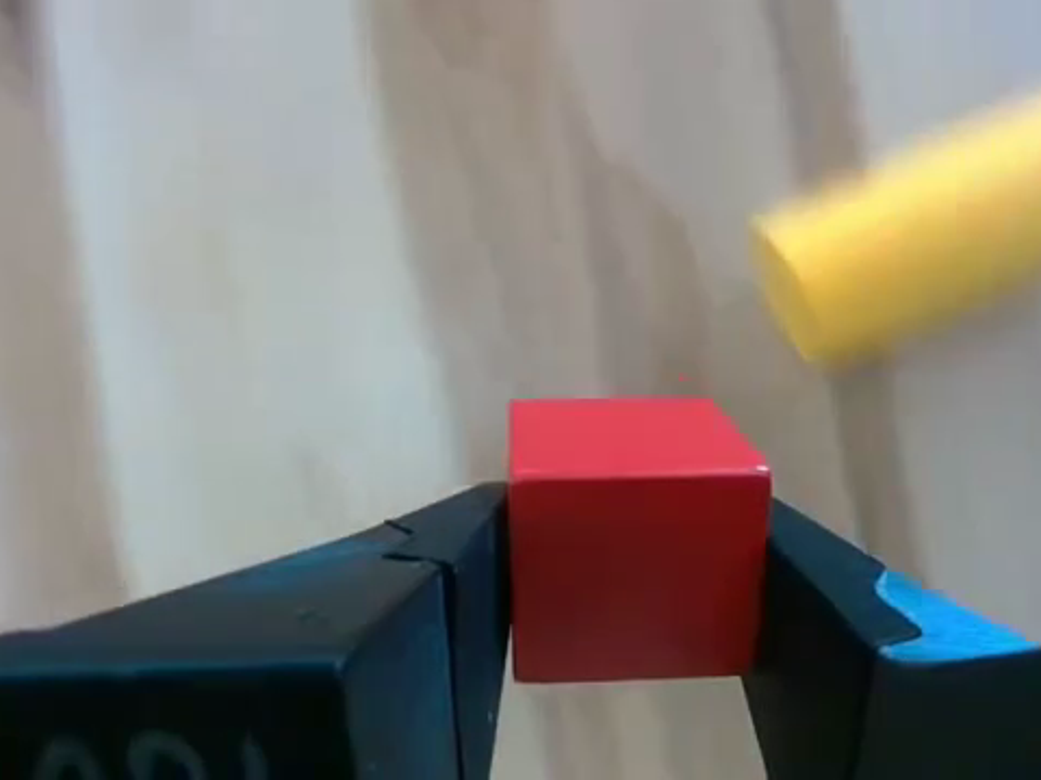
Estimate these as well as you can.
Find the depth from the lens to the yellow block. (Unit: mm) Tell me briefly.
Estimated at 124 millimeters.
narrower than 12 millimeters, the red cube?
no
